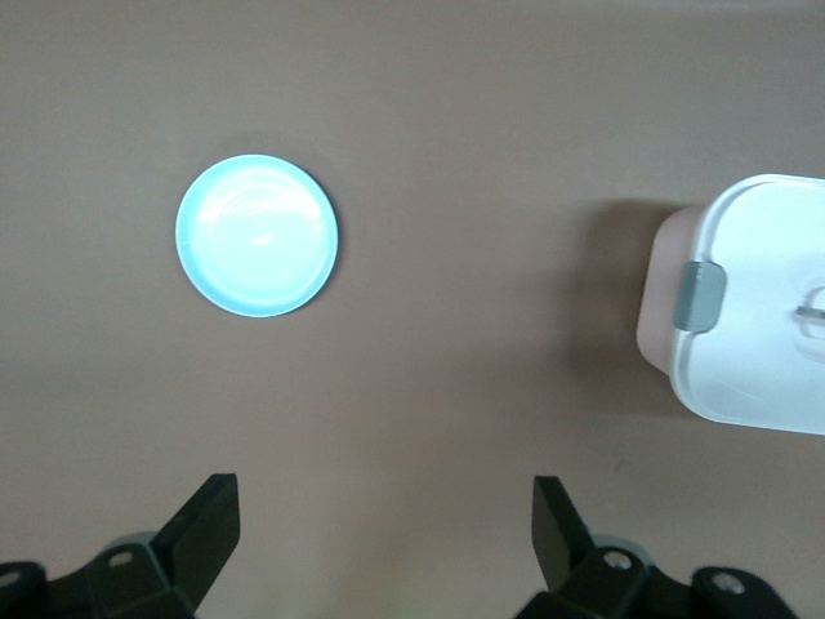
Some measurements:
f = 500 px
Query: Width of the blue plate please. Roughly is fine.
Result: 185mm.
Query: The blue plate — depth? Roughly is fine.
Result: 578mm.
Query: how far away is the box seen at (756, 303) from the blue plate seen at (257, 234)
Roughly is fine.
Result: 520mm.
